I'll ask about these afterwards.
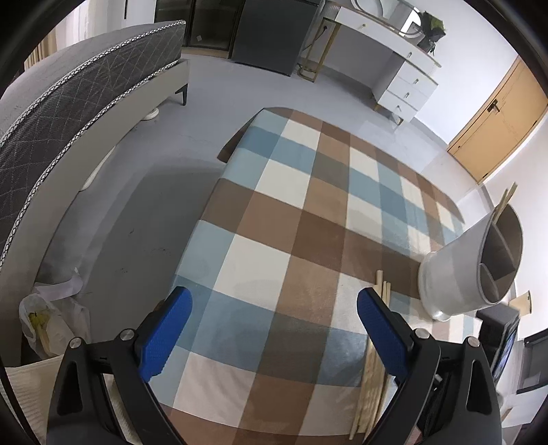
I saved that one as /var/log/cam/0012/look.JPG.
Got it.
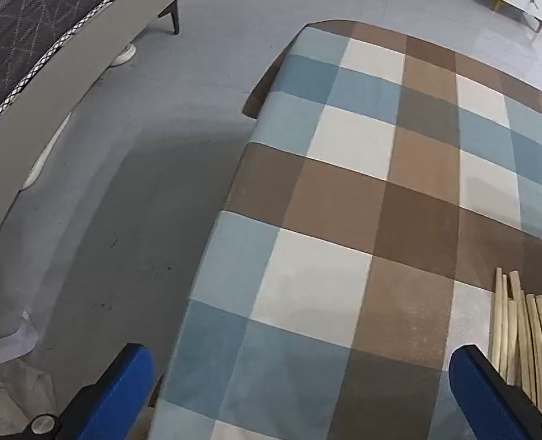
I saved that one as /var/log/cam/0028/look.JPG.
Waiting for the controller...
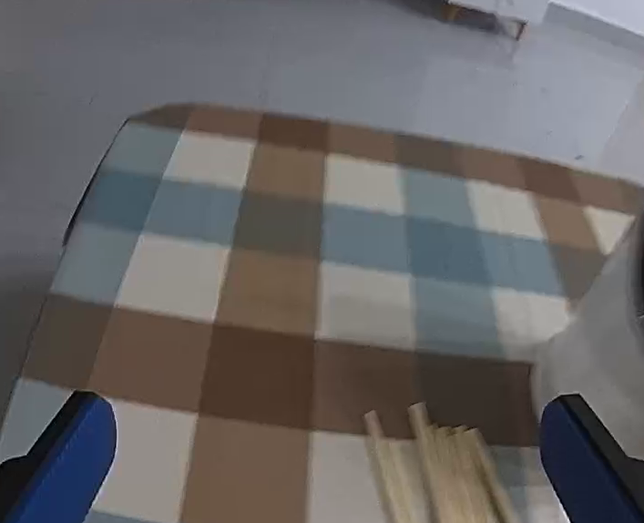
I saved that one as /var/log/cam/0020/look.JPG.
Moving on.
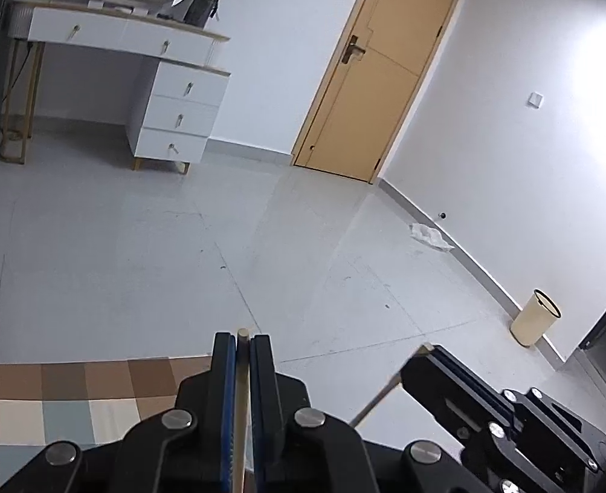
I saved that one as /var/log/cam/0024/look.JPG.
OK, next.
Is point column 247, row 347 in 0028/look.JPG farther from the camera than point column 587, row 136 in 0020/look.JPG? no
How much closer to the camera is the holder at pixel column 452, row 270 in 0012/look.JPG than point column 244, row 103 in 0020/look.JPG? 96.0 centimeters
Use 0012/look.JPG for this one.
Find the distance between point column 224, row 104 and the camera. 88.8 centimeters
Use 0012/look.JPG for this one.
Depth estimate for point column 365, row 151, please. 36.7 centimeters
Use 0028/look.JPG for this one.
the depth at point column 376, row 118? 28.8 centimeters
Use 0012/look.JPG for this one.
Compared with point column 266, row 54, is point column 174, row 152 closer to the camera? yes
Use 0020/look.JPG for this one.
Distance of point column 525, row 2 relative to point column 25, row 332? 170.1 centimeters
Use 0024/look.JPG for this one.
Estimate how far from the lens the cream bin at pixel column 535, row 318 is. 188.2 centimeters
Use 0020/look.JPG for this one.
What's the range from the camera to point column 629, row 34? 209.7 centimeters
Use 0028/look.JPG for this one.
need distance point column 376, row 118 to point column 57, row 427 30.0 centimeters
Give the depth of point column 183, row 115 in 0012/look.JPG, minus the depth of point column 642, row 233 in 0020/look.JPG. 53.7 centimeters
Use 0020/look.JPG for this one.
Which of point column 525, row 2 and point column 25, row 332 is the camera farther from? point column 525, row 2
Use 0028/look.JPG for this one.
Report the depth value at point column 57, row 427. 6.3 centimeters
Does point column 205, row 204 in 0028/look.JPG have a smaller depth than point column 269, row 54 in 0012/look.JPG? yes
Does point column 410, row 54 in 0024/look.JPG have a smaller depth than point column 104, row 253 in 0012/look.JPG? no
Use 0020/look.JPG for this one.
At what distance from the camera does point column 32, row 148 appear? 93.7 centimeters
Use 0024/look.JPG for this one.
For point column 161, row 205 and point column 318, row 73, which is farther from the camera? point column 318, row 73
